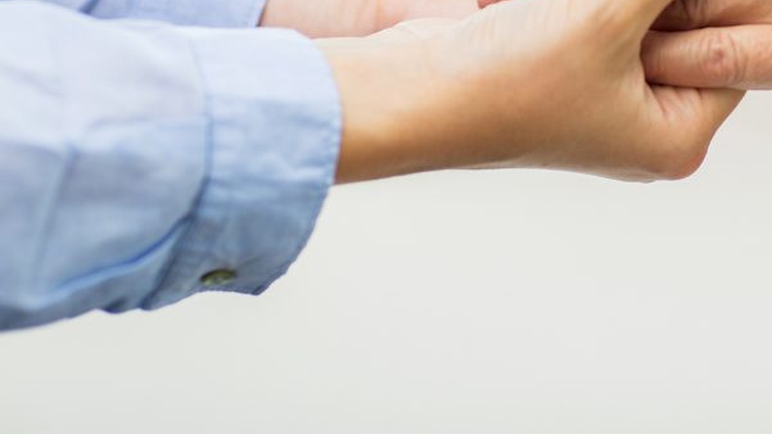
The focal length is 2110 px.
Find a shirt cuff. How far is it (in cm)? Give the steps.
Position in the image: (256, 162)
Edges: (226, 288), (287, 32)
Apparent size = √((287 − 226)² + (288 − 32)²) = 263 px
True size ≈ 8.0 cm
Distance from the camera = focal length × true size ÷ apparent size = 2110 × 8.0 ÷ 263 = 64.2 cm
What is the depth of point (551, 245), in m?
0.916
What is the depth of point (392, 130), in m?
0.661
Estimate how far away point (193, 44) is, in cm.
64.7
